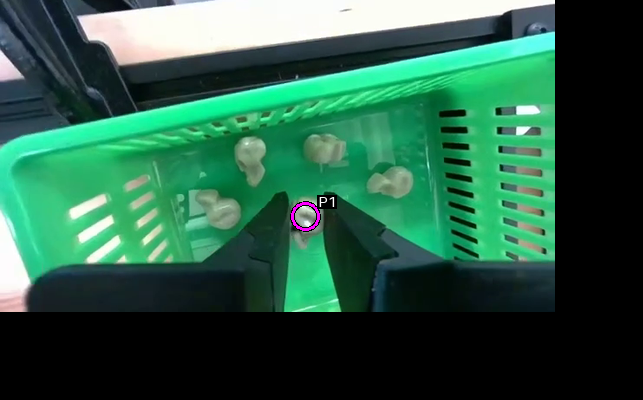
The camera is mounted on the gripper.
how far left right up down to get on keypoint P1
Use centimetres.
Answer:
0.2 cm to the left, 0.2 cm down
